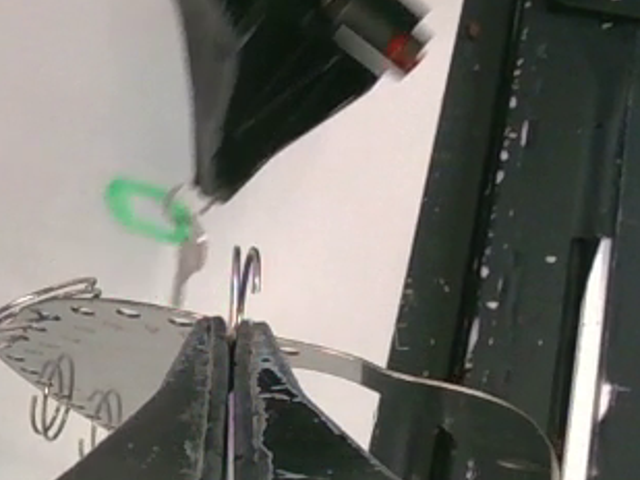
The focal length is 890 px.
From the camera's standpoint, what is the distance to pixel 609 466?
402 mm

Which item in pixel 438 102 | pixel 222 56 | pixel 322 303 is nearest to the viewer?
pixel 222 56

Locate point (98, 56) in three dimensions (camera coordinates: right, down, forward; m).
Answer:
(-0.126, -0.103, 0.492)

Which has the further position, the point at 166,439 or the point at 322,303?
the point at 322,303

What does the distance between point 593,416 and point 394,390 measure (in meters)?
0.09

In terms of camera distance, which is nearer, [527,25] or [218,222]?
[218,222]

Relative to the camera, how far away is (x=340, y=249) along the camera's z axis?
447 mm

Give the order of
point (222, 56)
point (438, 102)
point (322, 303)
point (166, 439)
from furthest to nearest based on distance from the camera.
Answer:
point (438, 102) → point (322, 303) → point (222, 56) → point (166, 439)

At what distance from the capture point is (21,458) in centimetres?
39.6

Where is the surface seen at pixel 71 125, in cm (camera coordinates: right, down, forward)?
(-13.6, -6.2, 47.3)

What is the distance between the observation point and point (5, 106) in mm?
476

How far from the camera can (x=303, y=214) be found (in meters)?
0.46

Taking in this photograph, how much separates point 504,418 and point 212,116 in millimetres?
199

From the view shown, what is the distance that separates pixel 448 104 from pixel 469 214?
66 millimetres

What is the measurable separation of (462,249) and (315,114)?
0.499 ft

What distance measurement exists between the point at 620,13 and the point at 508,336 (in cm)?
20.0

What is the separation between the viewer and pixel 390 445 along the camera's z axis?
1.342 ft

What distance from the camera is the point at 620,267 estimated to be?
44.2 centimetres

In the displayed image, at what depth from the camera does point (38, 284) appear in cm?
43.2

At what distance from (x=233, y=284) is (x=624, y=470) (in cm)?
19.4

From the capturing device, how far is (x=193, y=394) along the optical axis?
10.7cm

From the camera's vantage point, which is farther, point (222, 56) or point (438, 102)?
point (438, 102)

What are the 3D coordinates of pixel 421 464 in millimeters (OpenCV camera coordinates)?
(44, 101, 407)
